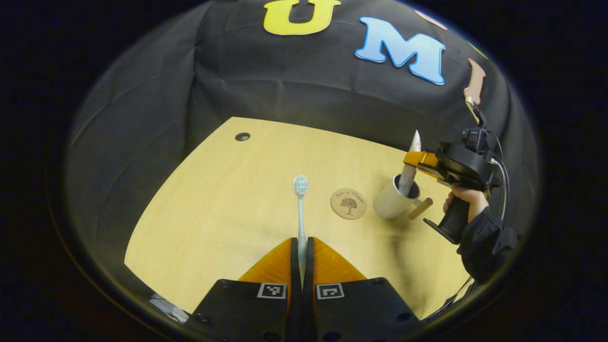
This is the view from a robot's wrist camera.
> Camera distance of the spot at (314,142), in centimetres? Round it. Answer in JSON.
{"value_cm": 61}
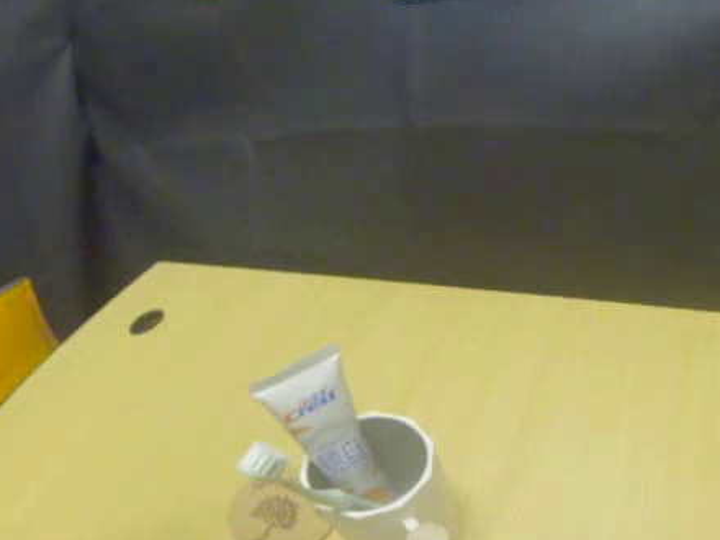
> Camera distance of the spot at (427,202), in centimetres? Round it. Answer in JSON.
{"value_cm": 62}
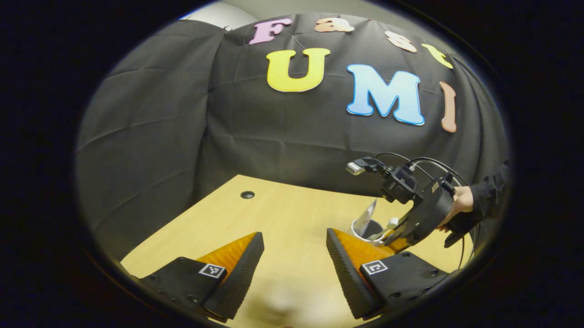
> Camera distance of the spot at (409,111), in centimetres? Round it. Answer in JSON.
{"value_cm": 48}
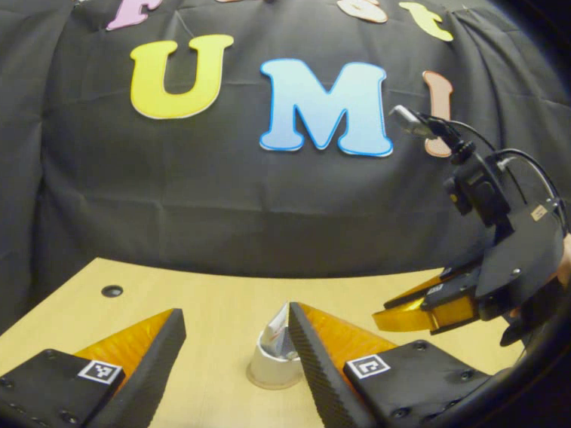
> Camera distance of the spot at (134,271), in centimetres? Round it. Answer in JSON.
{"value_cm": 60}
